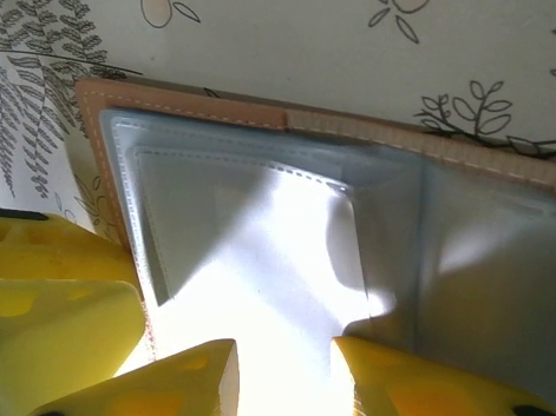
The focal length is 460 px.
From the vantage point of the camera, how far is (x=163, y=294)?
123 millimetres

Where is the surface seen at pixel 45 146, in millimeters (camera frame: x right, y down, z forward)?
(-72, -19, 141)

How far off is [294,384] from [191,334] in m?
0.032

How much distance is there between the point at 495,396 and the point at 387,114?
0.147 feet

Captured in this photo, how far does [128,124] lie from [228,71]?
28mm

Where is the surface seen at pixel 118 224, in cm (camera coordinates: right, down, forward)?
(-4.7, 0.5, 13.6)

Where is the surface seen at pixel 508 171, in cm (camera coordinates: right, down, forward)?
(3.3, -0.5, 6.5)

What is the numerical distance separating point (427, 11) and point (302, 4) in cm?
2.1

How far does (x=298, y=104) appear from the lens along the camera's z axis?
83mm

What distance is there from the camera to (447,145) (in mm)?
70

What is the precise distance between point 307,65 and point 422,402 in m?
0.057

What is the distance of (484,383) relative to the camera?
0.070 meters

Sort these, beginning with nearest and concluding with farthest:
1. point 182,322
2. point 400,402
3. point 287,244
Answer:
point 400,402
point 287,244
point 182,322

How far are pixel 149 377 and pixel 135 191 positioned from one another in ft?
0.158

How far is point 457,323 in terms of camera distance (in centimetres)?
7.9

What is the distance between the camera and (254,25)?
8.0cm

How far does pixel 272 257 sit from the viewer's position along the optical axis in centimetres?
9.5

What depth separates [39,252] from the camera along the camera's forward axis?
125mm

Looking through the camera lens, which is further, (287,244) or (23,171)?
(23,171)

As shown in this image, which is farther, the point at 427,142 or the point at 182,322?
the point at 182,322

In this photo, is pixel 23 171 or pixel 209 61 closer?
pixel 209 61

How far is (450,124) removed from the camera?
0.227ft

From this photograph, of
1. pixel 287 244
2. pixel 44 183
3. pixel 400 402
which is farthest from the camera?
pixel 44 183
